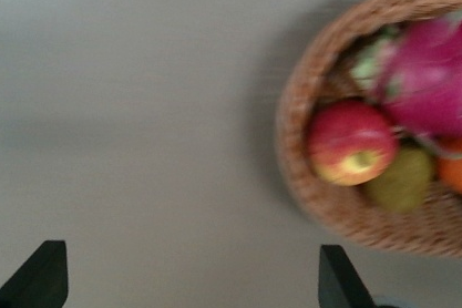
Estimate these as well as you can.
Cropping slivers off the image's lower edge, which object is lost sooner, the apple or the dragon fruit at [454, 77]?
the apple
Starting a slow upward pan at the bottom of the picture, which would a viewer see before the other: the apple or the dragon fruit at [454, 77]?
the apple
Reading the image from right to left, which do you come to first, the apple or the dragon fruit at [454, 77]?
the dragon fruit
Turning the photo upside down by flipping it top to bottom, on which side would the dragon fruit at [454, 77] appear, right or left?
right
